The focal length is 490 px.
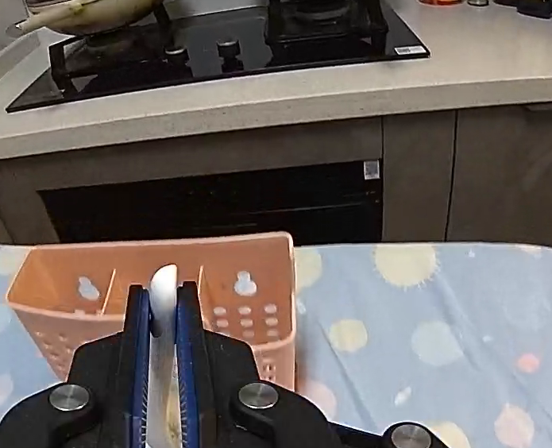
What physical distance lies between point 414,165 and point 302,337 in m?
0.433

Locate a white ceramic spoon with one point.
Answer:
[164,285]

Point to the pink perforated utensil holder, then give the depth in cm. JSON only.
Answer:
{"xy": [241, 289], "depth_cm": 34.9}

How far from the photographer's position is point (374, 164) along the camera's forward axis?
0.763 meters

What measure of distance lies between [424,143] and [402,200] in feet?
0.360

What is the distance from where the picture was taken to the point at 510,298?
1.415 feet

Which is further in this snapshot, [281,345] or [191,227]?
[191,227]

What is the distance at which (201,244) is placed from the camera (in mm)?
323

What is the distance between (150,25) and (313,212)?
544 millimetres

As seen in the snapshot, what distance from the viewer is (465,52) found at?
2.454 ft

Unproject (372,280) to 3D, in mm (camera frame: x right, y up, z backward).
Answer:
(94, -54, -468)

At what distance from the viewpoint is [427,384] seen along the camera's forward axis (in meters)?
0.379

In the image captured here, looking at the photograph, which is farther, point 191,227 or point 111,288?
point 191,227

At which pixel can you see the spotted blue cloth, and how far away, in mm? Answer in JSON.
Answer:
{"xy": [440, 345], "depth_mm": 408}

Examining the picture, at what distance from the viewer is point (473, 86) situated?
26.19 inches

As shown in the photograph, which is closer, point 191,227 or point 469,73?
point 469,73

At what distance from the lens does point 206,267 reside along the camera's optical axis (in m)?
0.335

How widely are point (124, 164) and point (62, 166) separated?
112 millimetres

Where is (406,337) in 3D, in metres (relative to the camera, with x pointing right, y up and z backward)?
(0.117, -0.099, -0.417)

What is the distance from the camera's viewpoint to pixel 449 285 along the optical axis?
1.478ft
